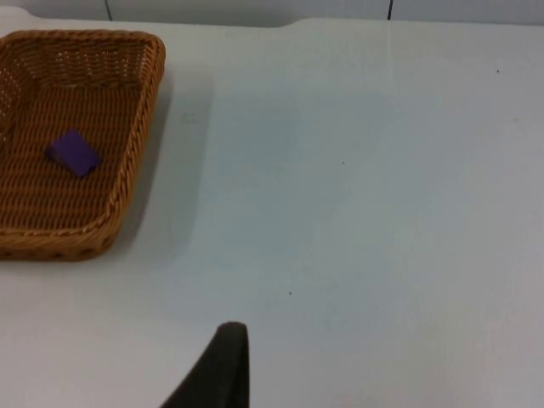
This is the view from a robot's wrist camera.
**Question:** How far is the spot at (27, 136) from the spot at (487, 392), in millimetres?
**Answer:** The distance separating the spot at (27, 136) and the spot at (487, 392) is roughly 509mm.

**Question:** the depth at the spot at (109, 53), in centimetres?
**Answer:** The range from the camera to the spot at (109, 53) is 59.3cm.

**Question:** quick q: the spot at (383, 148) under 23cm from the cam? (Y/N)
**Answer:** N

